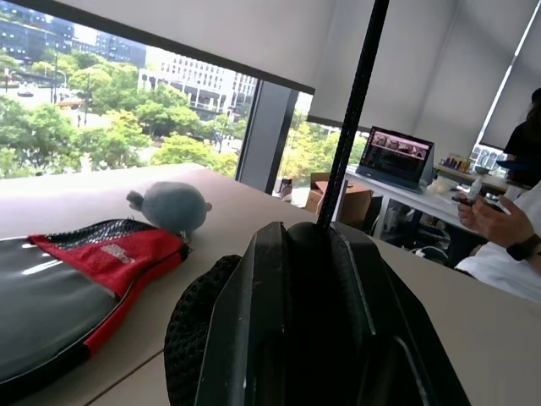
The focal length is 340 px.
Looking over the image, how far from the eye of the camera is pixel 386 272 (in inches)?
2.82

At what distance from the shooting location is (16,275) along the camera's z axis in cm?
28.2

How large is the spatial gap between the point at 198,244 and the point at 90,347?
214 mm

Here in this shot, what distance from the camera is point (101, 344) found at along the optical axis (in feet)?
0.819

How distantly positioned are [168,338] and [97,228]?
322 millimetres

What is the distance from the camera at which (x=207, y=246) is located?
0.442 metres

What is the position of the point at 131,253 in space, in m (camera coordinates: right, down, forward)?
(-0.138, 0.045, 0.340)

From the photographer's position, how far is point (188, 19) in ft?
2.106

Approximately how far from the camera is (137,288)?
12.19 inches

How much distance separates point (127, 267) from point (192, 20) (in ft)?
1.746

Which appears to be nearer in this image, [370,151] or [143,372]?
[143,372]

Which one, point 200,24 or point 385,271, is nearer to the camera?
point 385,271

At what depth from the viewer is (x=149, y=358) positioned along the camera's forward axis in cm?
25.7

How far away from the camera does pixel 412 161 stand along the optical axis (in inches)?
57.84

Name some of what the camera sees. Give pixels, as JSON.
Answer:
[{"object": "thin black cord", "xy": [352, 114]}]

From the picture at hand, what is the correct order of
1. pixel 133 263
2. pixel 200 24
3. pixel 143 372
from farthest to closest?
pixel 200 24 → pixel 133 263 → pixel 143 372

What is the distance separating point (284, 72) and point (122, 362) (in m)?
0.883

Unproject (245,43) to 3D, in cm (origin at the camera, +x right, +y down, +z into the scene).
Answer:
(-5.8, -38.8, 79.8)
